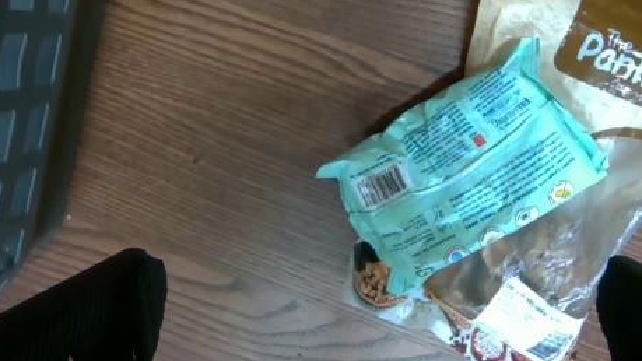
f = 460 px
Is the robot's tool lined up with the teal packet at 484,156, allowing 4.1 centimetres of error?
No
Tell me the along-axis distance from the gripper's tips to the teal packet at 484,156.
Roughly 11.4 centimetres
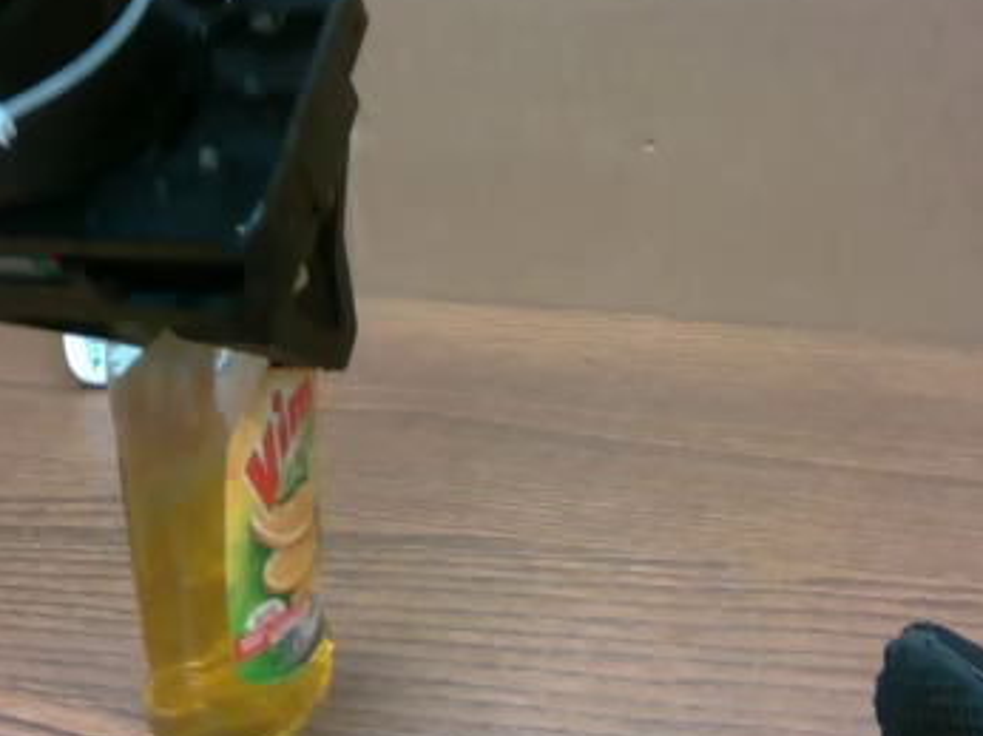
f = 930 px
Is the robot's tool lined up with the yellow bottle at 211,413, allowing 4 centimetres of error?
No
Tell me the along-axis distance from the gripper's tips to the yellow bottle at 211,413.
Roughly 11.5 centimetres
